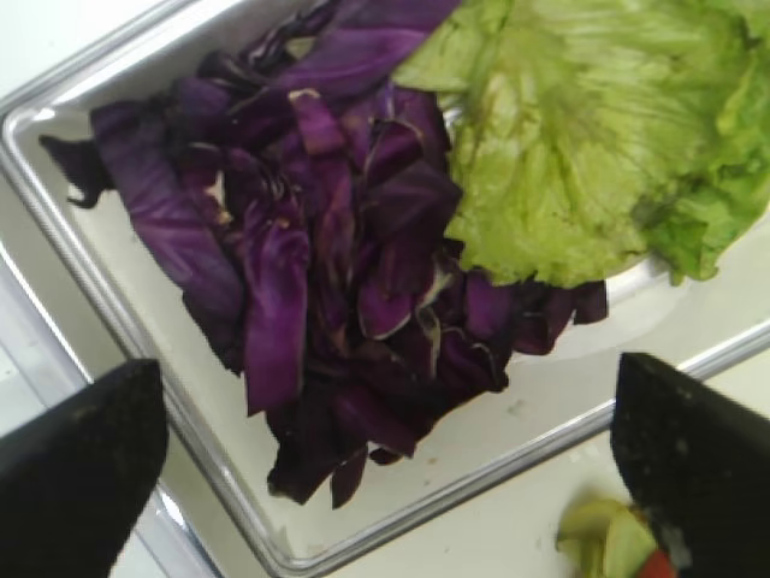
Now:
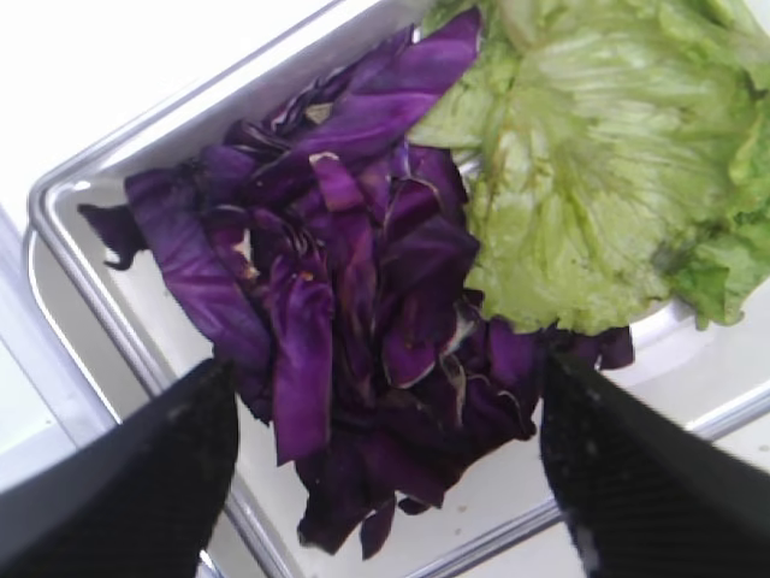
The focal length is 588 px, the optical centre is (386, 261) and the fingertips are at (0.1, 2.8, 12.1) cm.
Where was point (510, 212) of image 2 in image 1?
[495, 159]
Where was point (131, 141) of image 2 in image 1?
[98, 66]
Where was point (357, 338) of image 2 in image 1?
[332, 287]
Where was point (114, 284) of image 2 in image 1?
[78, 224]
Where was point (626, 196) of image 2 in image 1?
[610, 148]
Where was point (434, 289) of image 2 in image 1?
[414, 239]
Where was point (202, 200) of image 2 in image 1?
[173, 137]
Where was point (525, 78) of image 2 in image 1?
[517, 19]
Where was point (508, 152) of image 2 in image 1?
[496, 95]
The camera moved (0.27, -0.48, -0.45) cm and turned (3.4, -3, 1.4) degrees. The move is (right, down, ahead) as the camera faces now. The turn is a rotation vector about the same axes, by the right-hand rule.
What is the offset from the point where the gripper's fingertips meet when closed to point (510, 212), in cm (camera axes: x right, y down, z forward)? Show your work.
Same point in image 1: (495, 159)
Lens distortion: small
With the camera's turn undone = (495, 159) rotated by (-3.4, 3, -1.4) degrees = (524, 191)
Shift in y = 191 − 212 = -21 px
Pixels from centre = 191 − 261 = -70 px
Depth = (focal length × move down − pixels from centre × move ahead) / shift = (588 × (-0.48) − (-70) × (-0.45)) / (-21) = (-282.24 − 31.5) / (-21) = -313.74 / (-21) = 14.9 cm
Right of the camera = (x − centre x) × depth / focal length = (510 − 386) × 14.9 / 588 = 3.1 cm
Down from the camera = (y − centre y) × depth / focal length = (212 − 261) × 14.9 / 588 = -1.2 cm
From the fingertips = (right, down, depth) − fingertips = (3.1, -1.2, 14.9) − (0.1, 2.8, 12.1) = (3.0, -4.0, 2.8) cm
If I closed now, would that point be between the fingertips? no
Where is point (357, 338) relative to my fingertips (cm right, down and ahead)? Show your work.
Same point in image 1: (332, 287)
Lens distortion: small
With the camera's turn undone = (332, 287) rotated by (-3.4, 3, -1.4) degrees = (364, 323)
Shift in y = 323 − 338 = -15 px
Pixels from centre = 323 − 261 = 62 px
Depth = (focal length × move down − pixels from centre × move ahead) / shift = (588 × (-0.48) − 62 × (-0.45)) / (-15) = (-282.24 − (-27.9)) / (-15) = -254.34 / (-15) = 17.0 cm
Right of the camera = (x − centre x) × depth / focal length = (357 − 386) × 17.0 / 588 = -0.8 cm
Down from the camera = (y − centre y) × depth / focal length = (338 − 261) × 17.0 / 588 = 2.2 cm
From the fingertips = (right, down, depth) − fingertips = (-0.8, 2.2, 17.0) − (0.1, 2.8, 12.1) = (-0.9, -0.6, 4.9) cm
If I closed now, would that point be between the fingertips? no
